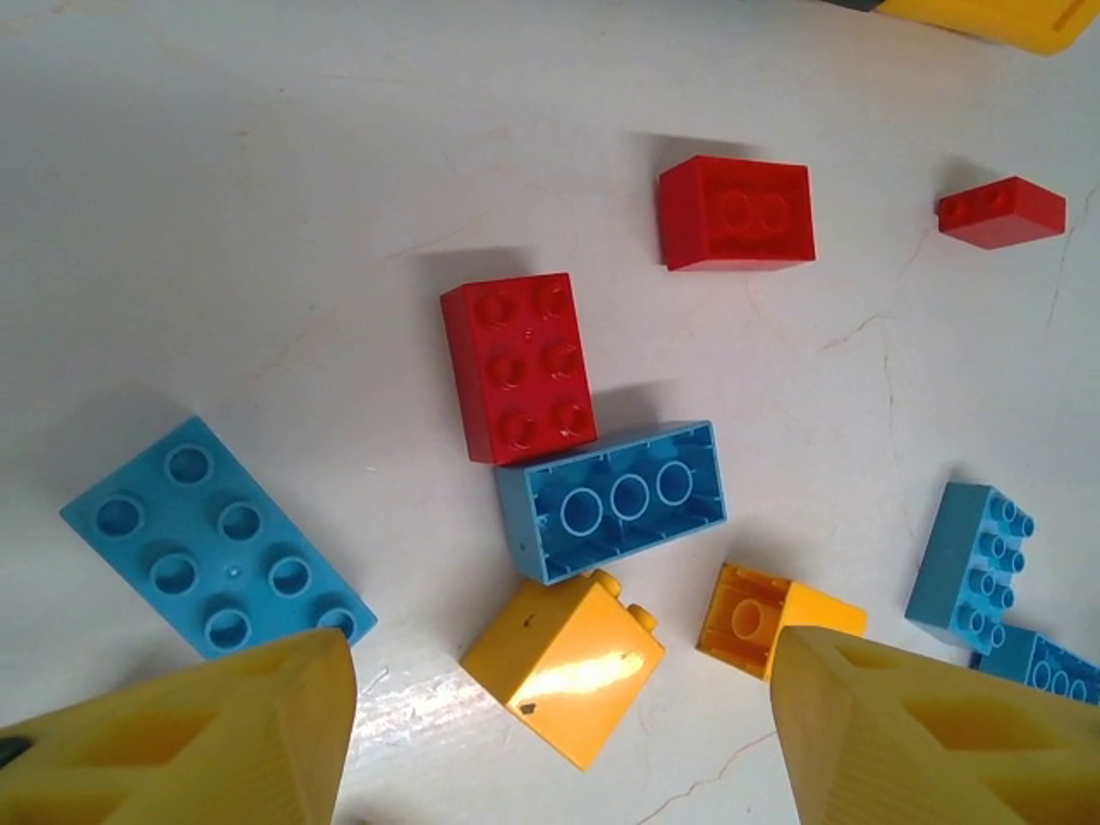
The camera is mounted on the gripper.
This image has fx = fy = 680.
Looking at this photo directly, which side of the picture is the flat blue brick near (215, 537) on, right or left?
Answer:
Left.
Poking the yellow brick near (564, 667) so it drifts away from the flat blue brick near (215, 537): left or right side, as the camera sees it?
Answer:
Left.
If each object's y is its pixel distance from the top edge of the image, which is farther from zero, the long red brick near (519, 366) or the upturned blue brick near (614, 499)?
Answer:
The upturned blue brick.
